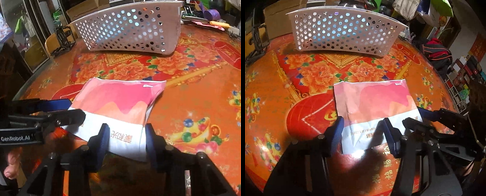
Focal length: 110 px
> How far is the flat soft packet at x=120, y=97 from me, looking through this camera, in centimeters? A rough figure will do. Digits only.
15
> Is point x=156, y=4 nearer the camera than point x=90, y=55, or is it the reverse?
point x=156, y=4
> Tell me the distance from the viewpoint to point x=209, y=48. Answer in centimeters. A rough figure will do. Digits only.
21
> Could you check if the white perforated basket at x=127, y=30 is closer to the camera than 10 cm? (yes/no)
No
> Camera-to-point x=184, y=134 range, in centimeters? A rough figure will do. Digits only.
12
